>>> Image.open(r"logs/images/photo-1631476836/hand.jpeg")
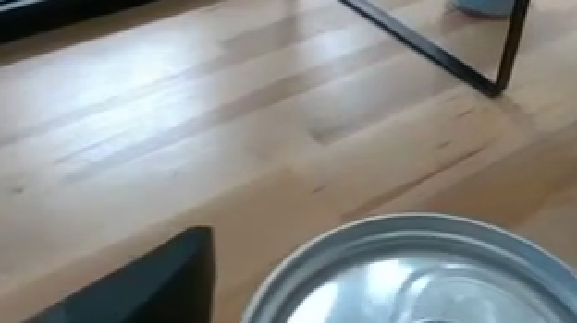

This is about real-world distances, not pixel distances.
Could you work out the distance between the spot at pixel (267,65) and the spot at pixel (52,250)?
15.9 cm

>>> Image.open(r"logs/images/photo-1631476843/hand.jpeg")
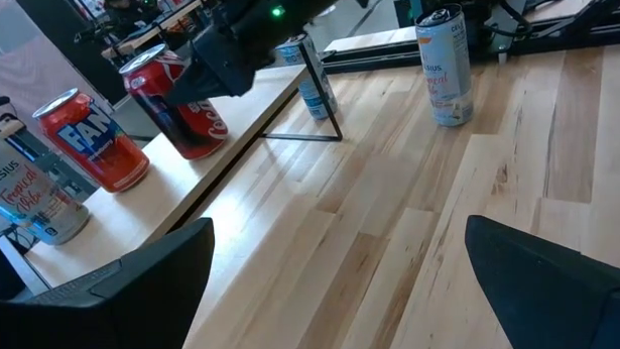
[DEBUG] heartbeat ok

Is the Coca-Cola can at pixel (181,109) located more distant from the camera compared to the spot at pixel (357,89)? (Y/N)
N

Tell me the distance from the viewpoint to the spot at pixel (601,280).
6.3 cm

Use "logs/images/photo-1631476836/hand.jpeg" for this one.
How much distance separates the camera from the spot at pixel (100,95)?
33.2 cm

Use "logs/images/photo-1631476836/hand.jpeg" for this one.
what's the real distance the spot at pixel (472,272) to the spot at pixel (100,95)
28.2 cm

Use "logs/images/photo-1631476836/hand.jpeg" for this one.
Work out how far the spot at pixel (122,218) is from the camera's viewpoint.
26.6 cm

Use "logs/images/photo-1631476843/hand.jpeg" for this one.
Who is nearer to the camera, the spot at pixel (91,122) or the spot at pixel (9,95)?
the spot at pixel (91,122)

